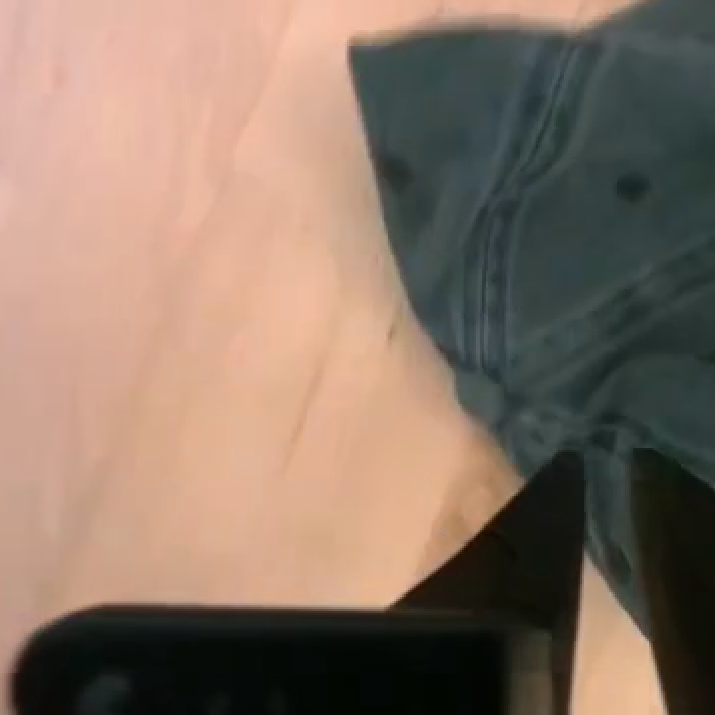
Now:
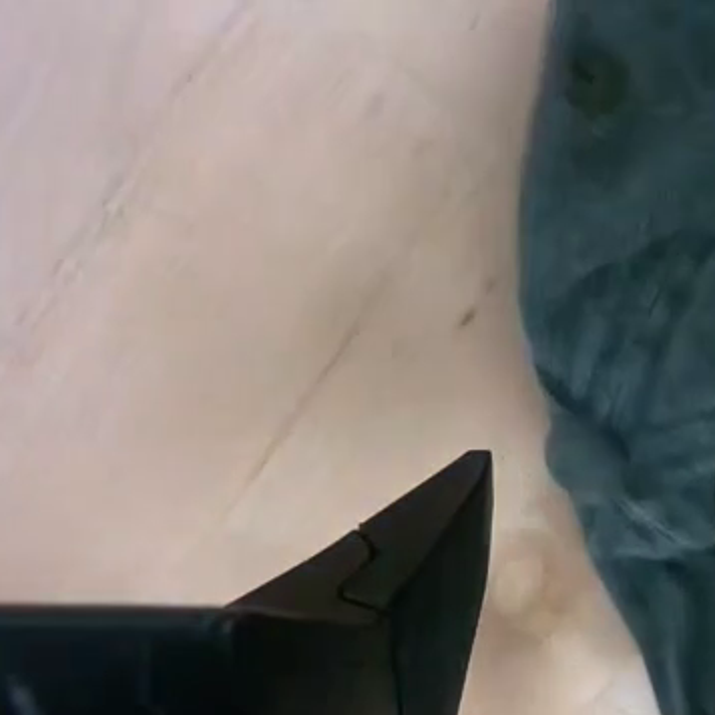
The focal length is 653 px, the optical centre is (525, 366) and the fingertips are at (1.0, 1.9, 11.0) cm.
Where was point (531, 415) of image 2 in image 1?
[442, 381]
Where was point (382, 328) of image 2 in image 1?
[340, 356]
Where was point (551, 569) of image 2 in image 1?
[491, 484]
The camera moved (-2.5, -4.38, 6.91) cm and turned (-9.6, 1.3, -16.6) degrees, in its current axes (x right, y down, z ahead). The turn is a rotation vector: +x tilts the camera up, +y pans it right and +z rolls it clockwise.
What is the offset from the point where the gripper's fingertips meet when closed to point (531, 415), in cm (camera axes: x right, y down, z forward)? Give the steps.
In image 1: (442, 381)
Lens distortion: small
Corrected for the turn = (442, 381) rotated by (9.6, -1.3, 16.6) degrees = (441, 245)
Shift in y = 245 − 415 = -170 px
Pixels from centre = 245 − 366 = -121 px
Depth = (focal length × move down − pixels from centre × move ahead) ÷ shift = (653 × (-4.38) − (-121) × 6.91) ÷ (-170) = (-2860.14 − (-836.11)) ÷ (-170) = -2024.03 ÷ (-170) = 11.9 cm
Right of the camera = (x − centre x) × depth ÷ focal length = (531 − 525) × 11.9 ÷ 653 = 0.1 cm
Down from the camera = (y − centre y) × depth ÷ focal length = (415 − 366) × 11.9 ÷ 653 = 0.9 cm
Offset = (right, down, depth) − fingertips = (0.1, 0.9, 11.9) − (1.0, 1.9, 11.0) = (-0.9, -1.0, 0.9) cm
If I closed now, would that point be between the fingertips? maybe
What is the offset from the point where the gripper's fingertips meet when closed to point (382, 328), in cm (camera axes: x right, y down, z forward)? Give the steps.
In image 1: (340, 356)
Lens distortion: small
Corrected for the turn = (340, 356) rotated by (9.6, -1.3, 16.6) degrees = (346, 190)
Shift in y = 190 − 328 = -138 px
Pixels from centre = 190 − 366 = -176 px
Depth = (focal length × move down − pixels from centre × move ahead) ÷ shift = (653 × (-4.38) − (-176) × 6.91) ÷ (-138) = (-2860.14 − (-1216.16)) ÷ (-138) = -1643.98 ÷ (-138) = 11.9 cm
Right of the camera = (x − centre x) × depth ÷ focal length = (382 − 525) × 11.9 ÷ 653 = -2.6 cm
Down from the camera = (y − centre y) × depth ÷ focal length = (328 − 366) × 11.9 ÷ 653 = -0.7 cm
Offset = (right, down, depth) − fingertips = (-2.6, -0.7, 11.9) − (1.0, 1.9, 11.0) = (-3.6, -2.6, 0.9) cm
If I closed now, would that point be between the fingertips? no
